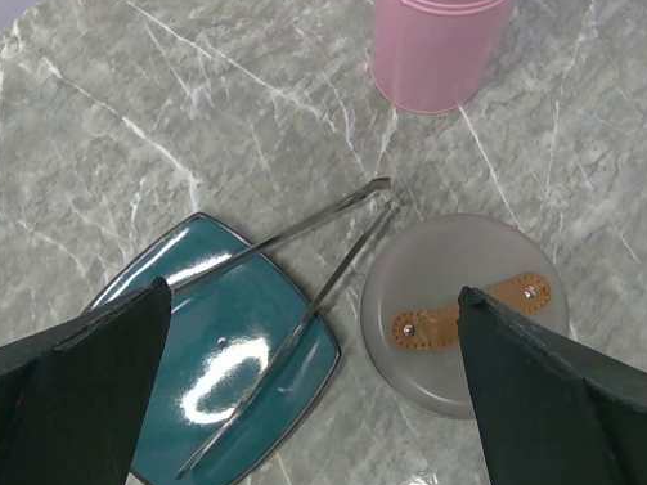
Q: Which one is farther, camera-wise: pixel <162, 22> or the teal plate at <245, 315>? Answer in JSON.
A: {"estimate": "pixel <162, 22>"}
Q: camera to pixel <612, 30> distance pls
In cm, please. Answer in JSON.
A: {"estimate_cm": 46.4}
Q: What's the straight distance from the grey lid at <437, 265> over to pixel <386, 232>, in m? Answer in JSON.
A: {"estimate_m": 0.176}
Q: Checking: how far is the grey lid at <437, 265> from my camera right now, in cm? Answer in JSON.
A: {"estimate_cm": 25.8}
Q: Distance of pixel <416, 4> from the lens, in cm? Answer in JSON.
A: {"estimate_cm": 32.5}
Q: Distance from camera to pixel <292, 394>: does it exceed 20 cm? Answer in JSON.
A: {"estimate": true}
